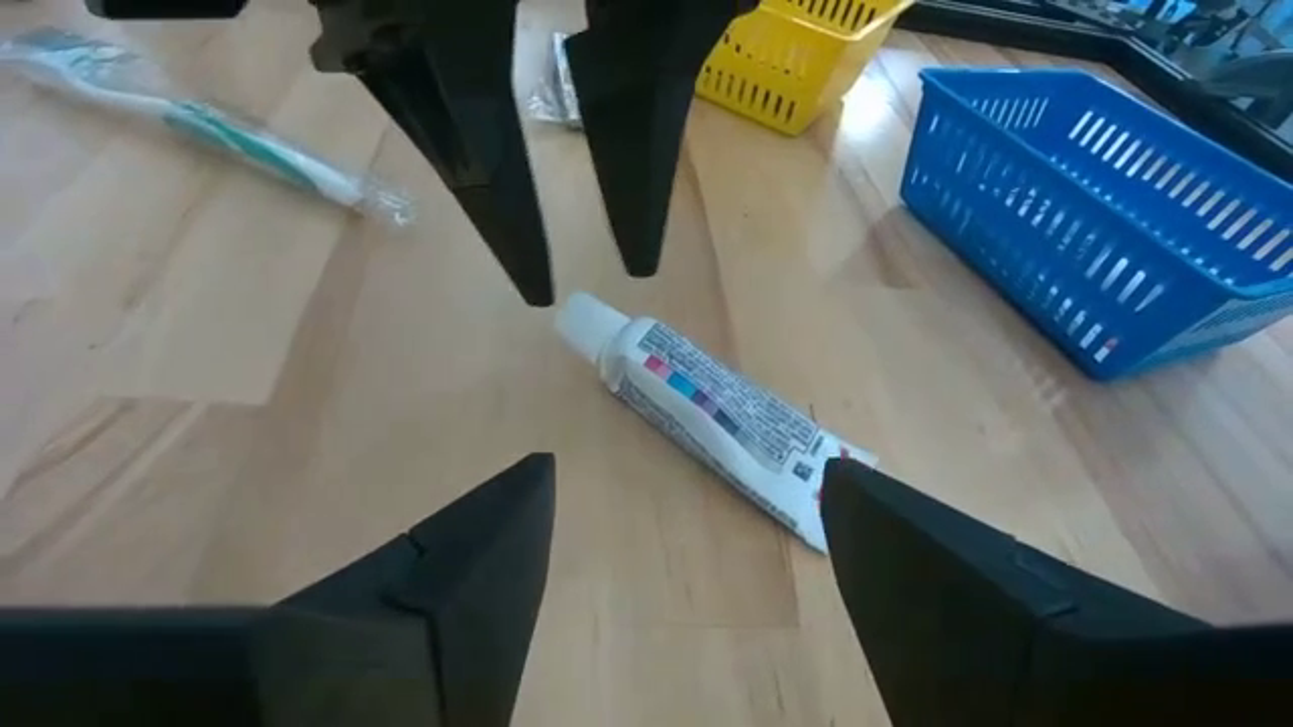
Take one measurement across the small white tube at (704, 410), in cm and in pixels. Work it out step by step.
Real span ≈ 2.6 cm
Endpoints: (681, 448), (730, 369)
Apparent span = √((730 − 681)² + (448 − 369)²) = 93 px
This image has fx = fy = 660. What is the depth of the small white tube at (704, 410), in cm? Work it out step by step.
Depth = focal length × real span ÷ apparent span = 660 × 2.6 ÷ 93 = 18.5 cm
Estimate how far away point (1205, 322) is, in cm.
21.0
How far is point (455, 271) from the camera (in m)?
0.23
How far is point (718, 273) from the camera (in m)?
0.25
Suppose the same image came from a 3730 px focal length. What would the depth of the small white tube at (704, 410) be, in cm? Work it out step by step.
Depth = focal length × real span ÷ apparent span = 3730 × 2.6 ÷ 93 = 104.3 cm
